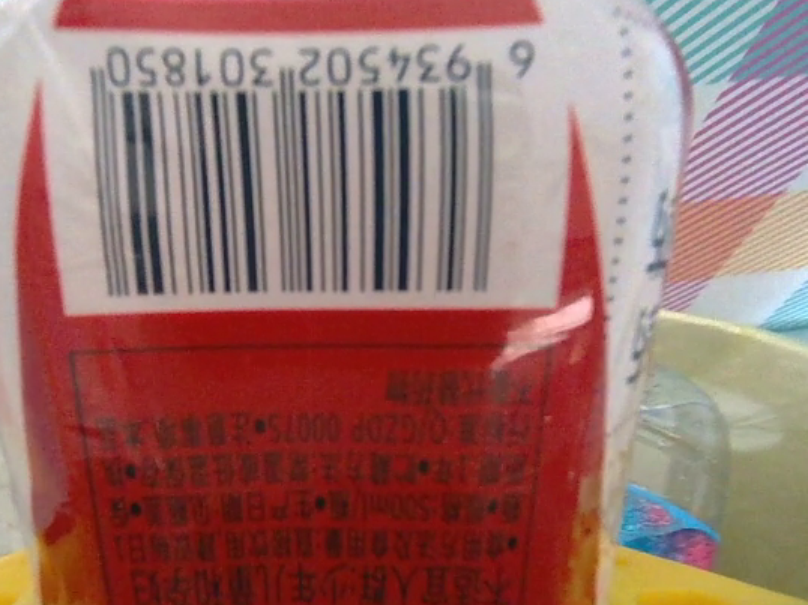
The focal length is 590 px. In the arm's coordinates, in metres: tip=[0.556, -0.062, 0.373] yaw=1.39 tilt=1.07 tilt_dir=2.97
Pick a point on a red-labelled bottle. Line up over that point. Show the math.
Red-labelled bottle: at (298, 430)
Spot straight below the gripper: (323, 562)
Offset right in the image ~ -0.002 m
Offset up in the image ~ -0.001 m
Image right, in the arm's axes = (cos(yaw), sin(yaw)) = (cos(1.39), sin(1.39)) = (0.180, 0.984)
Image up, in the arm's axes = (-sin(yaw), cos(yaw)) = (-0.984, 0.180)
Move = offset right * image right + offset up * image up = -0.002 * (0.180, 0.984) + (-0.001) * (-0.984, 0.180) = (0.001, -0.002) m
Target = tip + move = (0.556, -0.062) + (0.001, -0.002) = (0.557, -0.064) m
Length of the move = sqrt(0.001**2 + (-0.002)**2) = 0.002 m
Lined up already (within 0.02 m)? 0.002 < 0.02, so yes
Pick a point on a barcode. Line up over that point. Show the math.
Barcode: at (298, 173)
Spot straight below the gripper: (323, 562)
Offset right in the image ~ -0.002 m
Offset up in the image ~ 0.014 m
Image right, in the arm's axes = (cos(yaw), sin(yaw)) = (cos(1.39), sin(1.39)) = (0.180, 0.984)
Image up, in the arm's axes = (-sin(yaw), cos(yaw)) = (-0.984, 0.180)
Move = offset right * image right + offset up * image up = -0.002 * (0.180, 0.984) + 0.014 * (-0.984, 0.180) = (-0.014, 0.001) m
Target = tip + move = (0.556, -0.062) + (-0.014, 0.001) = (0.542, -0.061) m
Length of the move = sqrt((-0.014)**2 + 0.001**2) = 0.014 m
Lined up already (within 0.02 m)? 0.014 < 0.02, so yes
